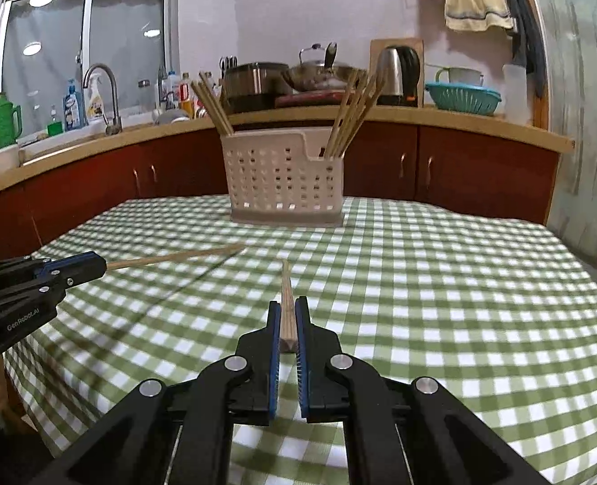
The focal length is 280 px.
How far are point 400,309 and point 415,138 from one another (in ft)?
1.725

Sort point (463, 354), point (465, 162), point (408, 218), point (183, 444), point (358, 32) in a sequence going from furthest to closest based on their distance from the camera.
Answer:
point (358, 32)
point (465, 162)
point (408, 218)
point (463, 354)
point (183, 444)

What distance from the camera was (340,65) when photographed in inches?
32.95

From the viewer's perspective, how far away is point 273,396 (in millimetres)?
67

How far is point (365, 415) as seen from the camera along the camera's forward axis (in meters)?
0.054

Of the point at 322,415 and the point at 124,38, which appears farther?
the point at 124,38

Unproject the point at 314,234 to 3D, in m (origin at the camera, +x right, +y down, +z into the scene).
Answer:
(0.023, -0.011, 0.395)

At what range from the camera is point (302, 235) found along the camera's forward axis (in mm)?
394

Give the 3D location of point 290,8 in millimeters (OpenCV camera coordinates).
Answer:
(-27, -1323, 1141)

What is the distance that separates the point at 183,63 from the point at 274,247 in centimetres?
149.7

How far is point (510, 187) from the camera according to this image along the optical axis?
0.497 m

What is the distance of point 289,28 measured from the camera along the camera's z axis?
3.971 feet

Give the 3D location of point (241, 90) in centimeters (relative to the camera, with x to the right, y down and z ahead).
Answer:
(-23.2, -64.2, 101.6)

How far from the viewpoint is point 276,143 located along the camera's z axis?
1.210 feet

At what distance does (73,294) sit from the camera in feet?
0.868

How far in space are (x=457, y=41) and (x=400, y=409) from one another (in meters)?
1.308

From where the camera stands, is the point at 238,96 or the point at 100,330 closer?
the point at 100,330

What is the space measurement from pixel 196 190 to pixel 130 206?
1.229 feet

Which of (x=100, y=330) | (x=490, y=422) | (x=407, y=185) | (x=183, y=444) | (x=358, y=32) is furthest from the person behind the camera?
(x=358, y=32)

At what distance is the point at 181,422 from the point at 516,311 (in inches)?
11.81

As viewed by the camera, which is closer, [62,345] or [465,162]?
[62,345]

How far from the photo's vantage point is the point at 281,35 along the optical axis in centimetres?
125.6

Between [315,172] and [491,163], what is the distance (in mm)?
455
